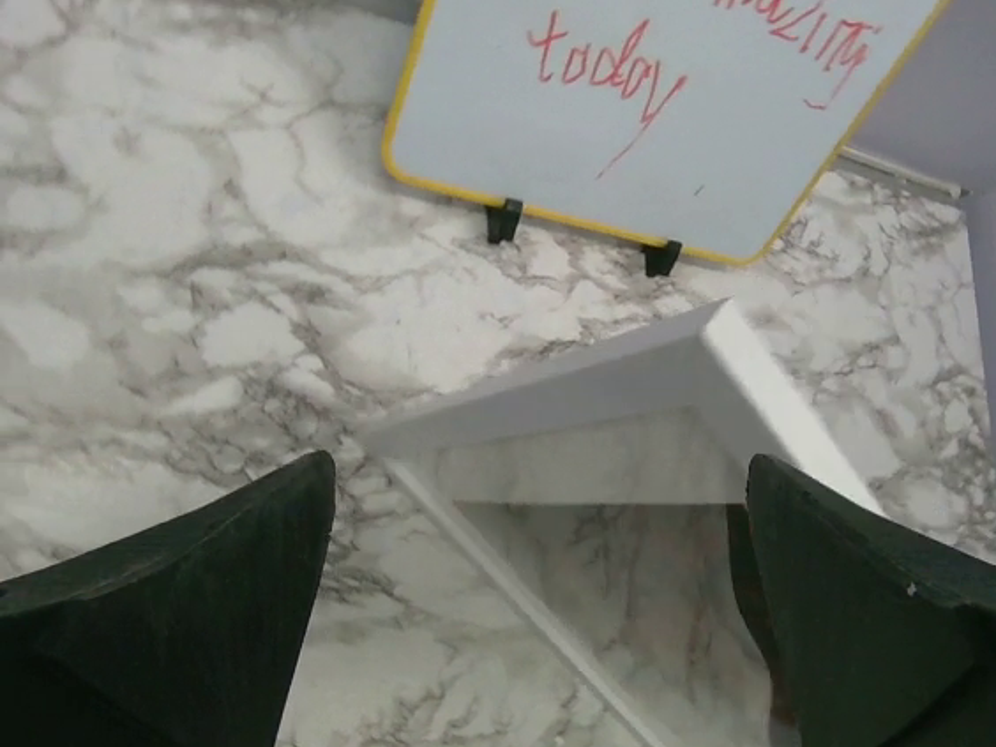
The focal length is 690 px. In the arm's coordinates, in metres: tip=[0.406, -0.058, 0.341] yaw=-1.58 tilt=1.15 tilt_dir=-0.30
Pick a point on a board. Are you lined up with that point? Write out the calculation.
Board: pixel (648, 96)
Going straight down, the gripper lands at: (271, 501)
Offset right in the picture ≈ 0.204 m
Offset up in the picture ≈ 0.277 m
Picture right, in the arm's axes = (cos(yaw), sin(yaw)) = (cos(-1.58), sin(-1.58)) = (-0.009, -1.000)
Picture up, in the arm's axes = (-sin(yaw), cos(yaw)) = (1.000, -0.009)
Move = offset right × picture right + offset up × picture up = 0.204 × (-0.009, -1.000) + 0.277 × (1.000, -0.009) = (0.275, -0.206) m
Target = tip + move = (0.406, -0.058) + (0.275, -0.206) = (0.681, -0.264) m
Distance to move = √(0.275² + (-0.206)²) = 0.344 m
Lined up (within 0.02 m)? 0.344 ≥ 0.02, so no
